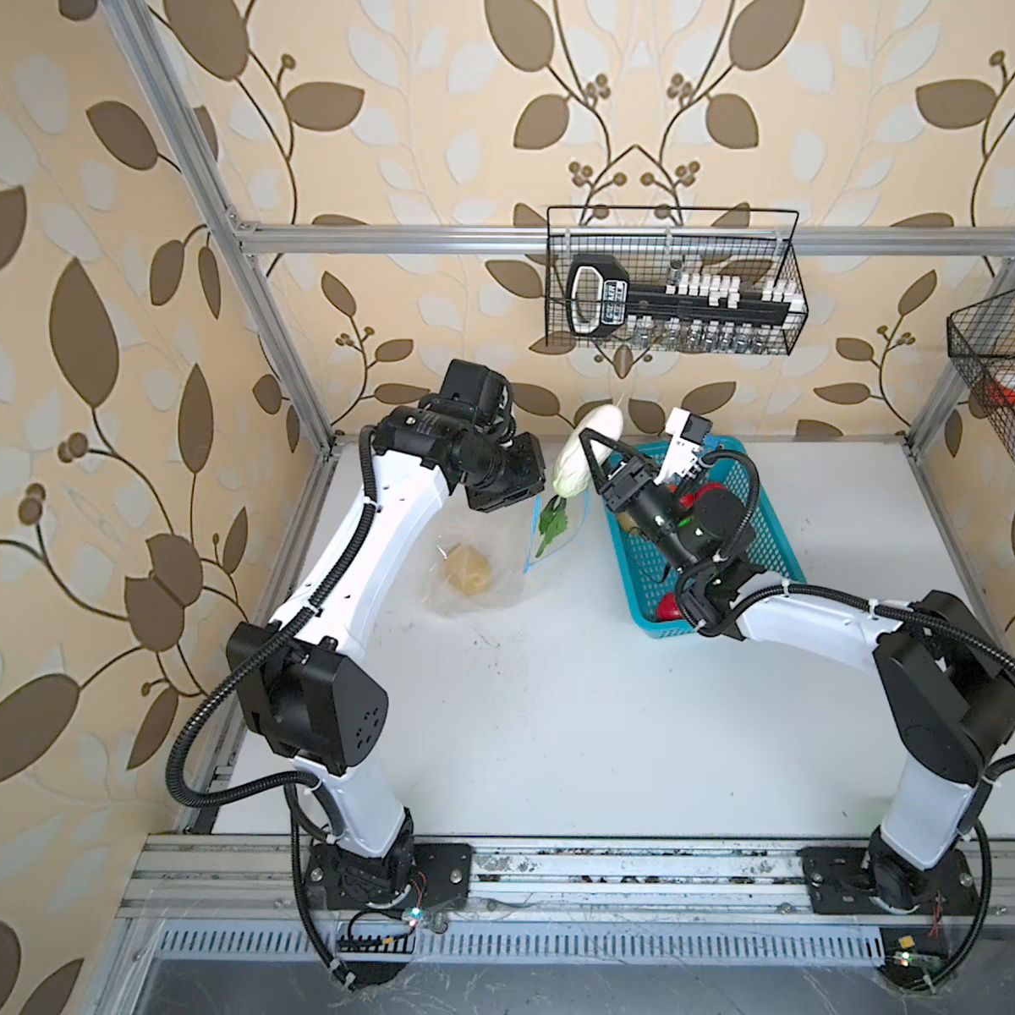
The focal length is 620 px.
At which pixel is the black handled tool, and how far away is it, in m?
(600, 300), 0.853 m
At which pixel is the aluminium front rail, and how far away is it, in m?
(171, 877), 0.766 m
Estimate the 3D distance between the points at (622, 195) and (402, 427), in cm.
54.5
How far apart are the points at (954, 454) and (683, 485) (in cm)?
73.4
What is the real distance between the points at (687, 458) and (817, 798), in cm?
48.7
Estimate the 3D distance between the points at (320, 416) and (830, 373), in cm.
96.6
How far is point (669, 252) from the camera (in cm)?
93.2
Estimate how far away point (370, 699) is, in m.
0.498
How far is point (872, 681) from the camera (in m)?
0.499
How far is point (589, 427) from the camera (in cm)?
73.6
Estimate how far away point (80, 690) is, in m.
0.678
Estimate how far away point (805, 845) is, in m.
0.779
